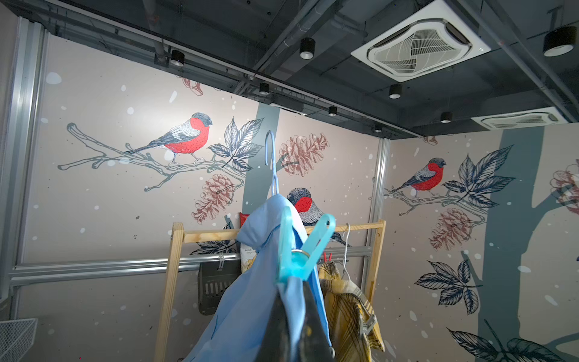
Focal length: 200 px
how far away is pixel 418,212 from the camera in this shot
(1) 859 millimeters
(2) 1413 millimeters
(1) 859 millimeters
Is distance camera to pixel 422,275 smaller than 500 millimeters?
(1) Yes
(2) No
(2) No
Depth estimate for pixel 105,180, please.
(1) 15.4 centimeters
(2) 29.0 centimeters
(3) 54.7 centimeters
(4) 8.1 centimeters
(3) 54.7 centimeters
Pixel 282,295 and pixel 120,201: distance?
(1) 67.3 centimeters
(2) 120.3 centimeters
(1) 67.3 centimeters
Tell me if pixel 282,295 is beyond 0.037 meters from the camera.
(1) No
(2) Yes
(2) Yes
